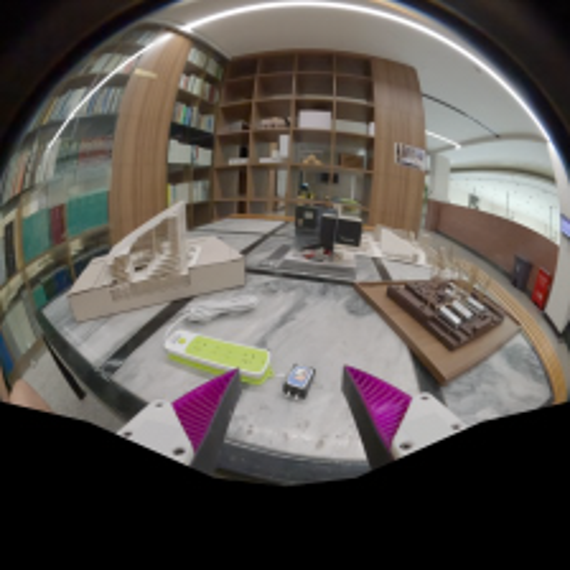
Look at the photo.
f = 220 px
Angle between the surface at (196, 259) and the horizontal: 4 degrees
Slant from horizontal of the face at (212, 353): 1 degree
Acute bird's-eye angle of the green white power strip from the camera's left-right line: 12 degrees
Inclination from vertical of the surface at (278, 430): 90 degrees
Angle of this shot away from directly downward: 65 degrees
